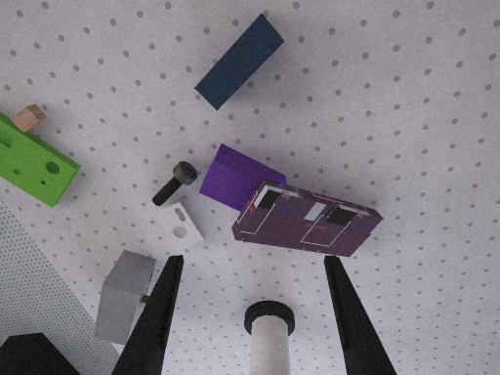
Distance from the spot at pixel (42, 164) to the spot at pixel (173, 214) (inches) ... 7.2
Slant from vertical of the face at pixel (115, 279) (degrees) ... 0
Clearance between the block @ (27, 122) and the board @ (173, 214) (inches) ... 6.9
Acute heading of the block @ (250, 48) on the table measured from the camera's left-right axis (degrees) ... 44
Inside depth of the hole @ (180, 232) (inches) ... 0.2
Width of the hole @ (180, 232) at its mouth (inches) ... 0.9
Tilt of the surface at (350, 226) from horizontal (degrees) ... 21
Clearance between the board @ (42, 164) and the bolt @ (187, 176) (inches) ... 4.2
